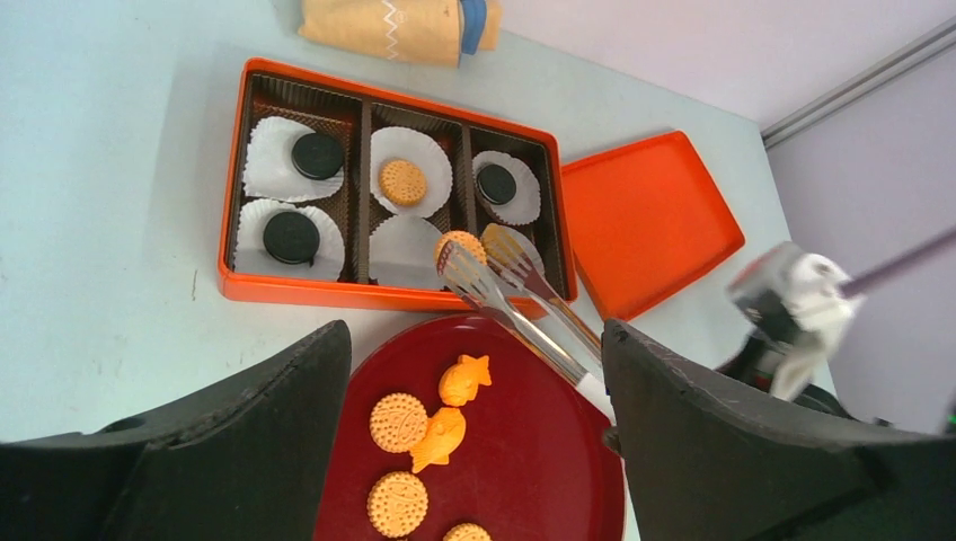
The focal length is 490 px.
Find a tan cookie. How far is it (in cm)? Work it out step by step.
Position in the image: (399, 416)
Endpoints: (399, 393), (399, 452)
Apparent size = 452 - 393 = 59 px
Physical size ~ 4.7 cm
Depth = focal length * physical size / apparent size = 490 * 4.7 / 59 = 39.0 cm
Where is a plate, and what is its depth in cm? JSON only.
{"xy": [529, 484], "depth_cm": 45.3}
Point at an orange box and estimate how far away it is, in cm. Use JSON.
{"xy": [343, 107], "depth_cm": 46.6}
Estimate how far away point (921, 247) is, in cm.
70.1
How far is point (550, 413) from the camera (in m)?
0.488
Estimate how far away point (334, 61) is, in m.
0.508
